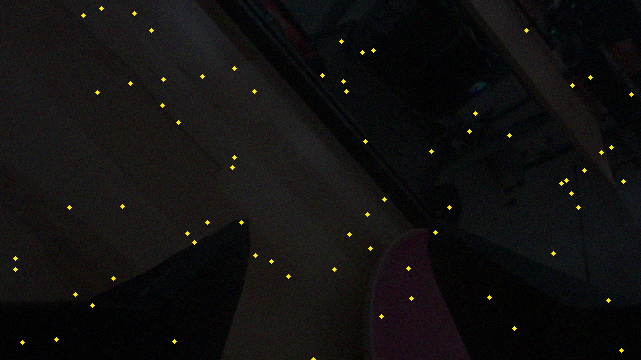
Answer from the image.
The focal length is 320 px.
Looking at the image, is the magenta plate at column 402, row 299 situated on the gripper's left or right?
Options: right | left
right

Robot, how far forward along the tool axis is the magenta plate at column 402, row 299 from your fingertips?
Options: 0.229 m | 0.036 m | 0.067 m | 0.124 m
0.124 m

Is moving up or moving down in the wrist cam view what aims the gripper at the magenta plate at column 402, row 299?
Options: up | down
down

